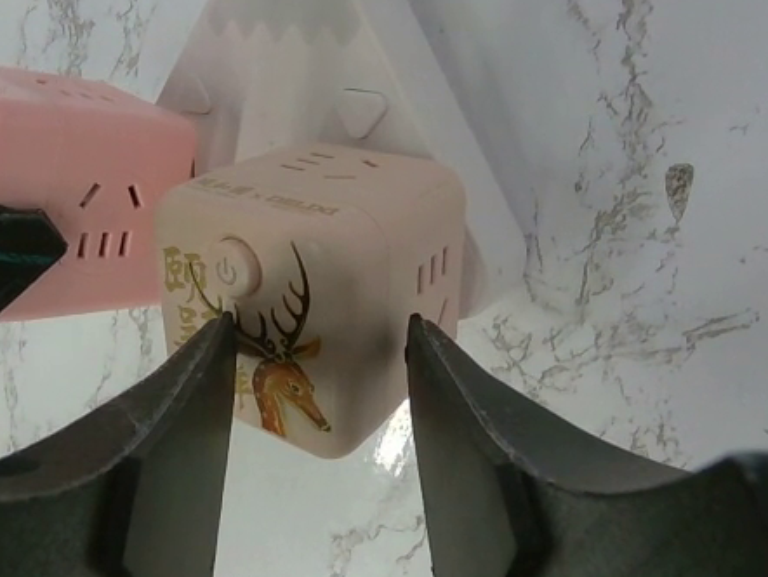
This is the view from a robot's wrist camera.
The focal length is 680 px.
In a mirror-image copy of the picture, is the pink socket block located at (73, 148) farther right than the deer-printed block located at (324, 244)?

Yes

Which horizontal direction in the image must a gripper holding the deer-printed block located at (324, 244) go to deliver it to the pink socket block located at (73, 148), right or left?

Left

